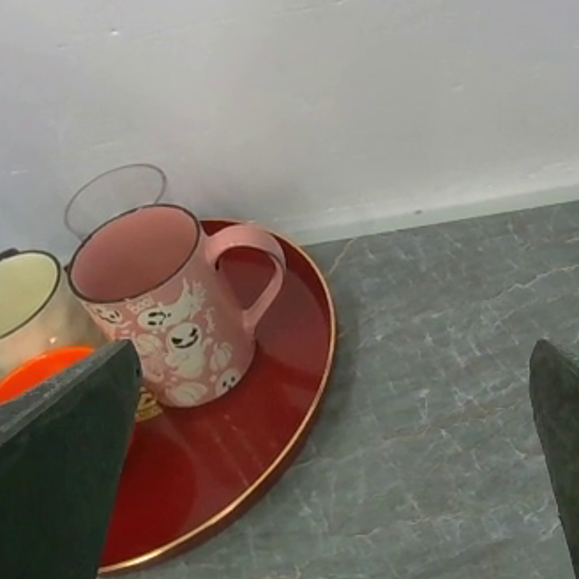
Q1. How far left or right of the fingertips is the red tray located at (198, 465)? A rough figure will do.
A1. 4 inches left

Q2. I need the approach-axis distance from the fingertips to the red tray located at (198, 465). A rough figure will do.
A2. ~4 inches

